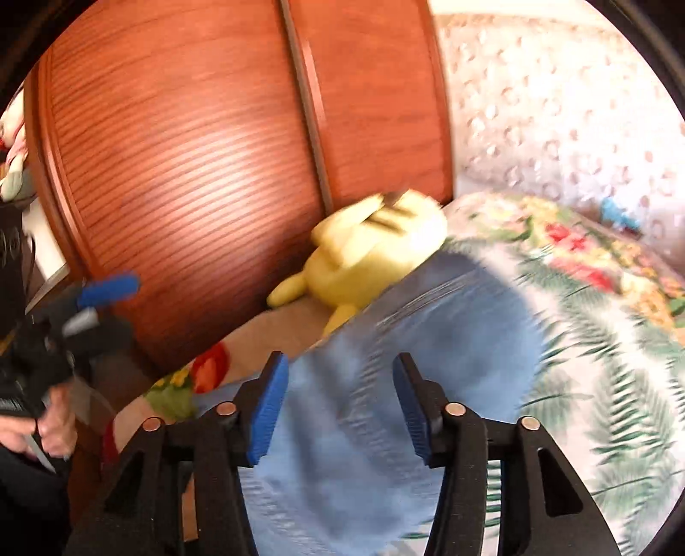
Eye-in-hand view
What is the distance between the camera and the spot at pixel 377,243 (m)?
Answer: ~0.55 m
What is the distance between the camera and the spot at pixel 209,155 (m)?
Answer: ~0.47 m
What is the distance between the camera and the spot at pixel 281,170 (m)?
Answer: ~0.59 m
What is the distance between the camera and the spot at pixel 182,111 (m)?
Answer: ~0.38 m
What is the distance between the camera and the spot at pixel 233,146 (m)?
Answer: ~0.49 m
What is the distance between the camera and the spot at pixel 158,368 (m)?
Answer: ~0.57 m
